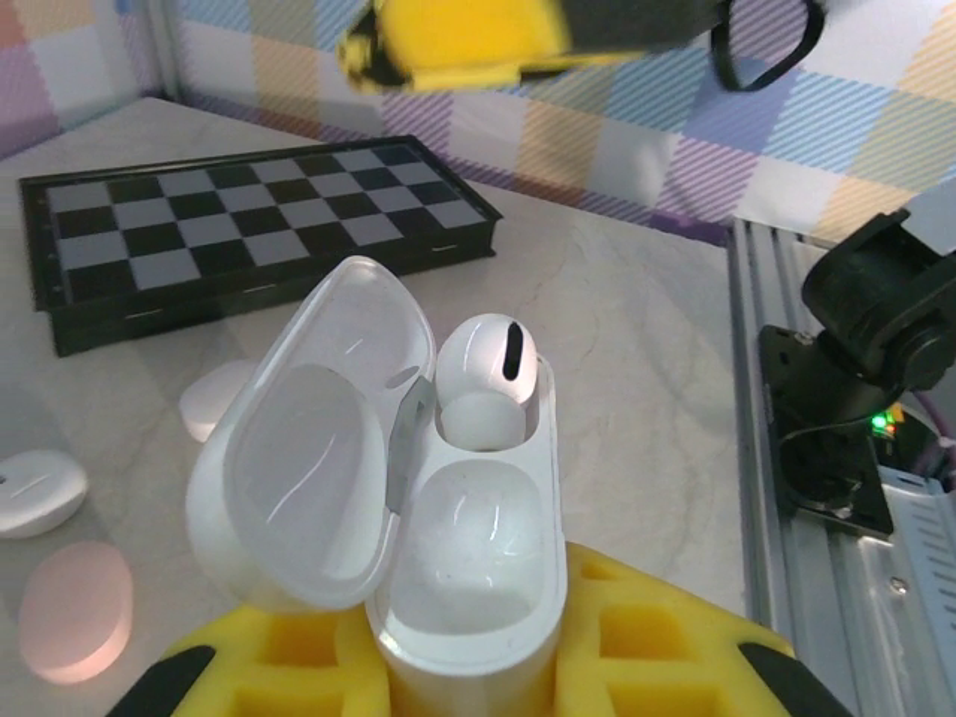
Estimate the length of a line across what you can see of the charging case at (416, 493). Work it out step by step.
Real span ≈ 3.9 cm
Edges: (240, 391), (567, 581)
Span in pixels = √((567 − 240)² + (581 − 391)²) = 378 px
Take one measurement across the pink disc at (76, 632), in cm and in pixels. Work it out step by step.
Real span ≈ 6.0 cm
Edges: (76, 544), (76, 681)
Span in pixels = 681 − 544 = 137 px
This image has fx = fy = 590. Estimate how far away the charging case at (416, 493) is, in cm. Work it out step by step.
Depth = focal length × real span ÷ span in pixels = 590 × 3.9 ÷ 378 = 6.1 cm
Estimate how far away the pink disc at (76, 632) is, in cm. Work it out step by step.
Depth = focal length × real span ÷ span in pixels = 590 × 6.0 ÷ 137 = 25.8 cm
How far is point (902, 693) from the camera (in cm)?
30.0
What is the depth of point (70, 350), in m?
0.393
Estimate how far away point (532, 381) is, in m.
0.086
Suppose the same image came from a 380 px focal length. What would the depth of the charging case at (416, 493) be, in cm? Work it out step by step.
Depth = focal length × real span ÷ span in pixels = 380 × 3.9 ÷ 378 = 3.9 cm
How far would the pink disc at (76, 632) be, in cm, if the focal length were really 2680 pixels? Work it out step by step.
Depth = focal length × real span ÷ span in pixels = 2680 × 6.0 ÷ 137 = 117.4 cm
